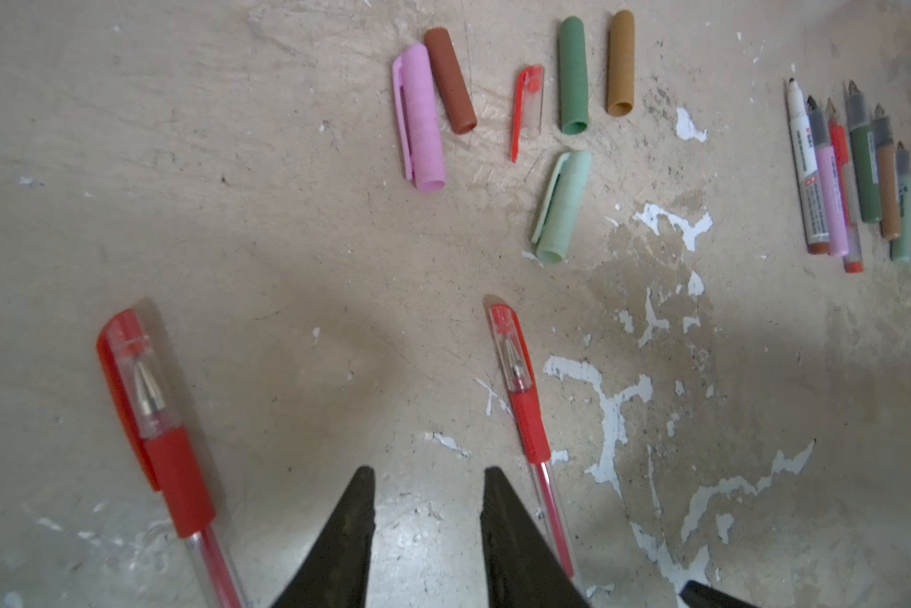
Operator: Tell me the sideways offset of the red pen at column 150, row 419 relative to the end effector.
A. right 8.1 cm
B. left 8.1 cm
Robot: B. left 8.1 cm
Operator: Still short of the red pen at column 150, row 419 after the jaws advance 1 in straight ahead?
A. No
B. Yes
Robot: A. No
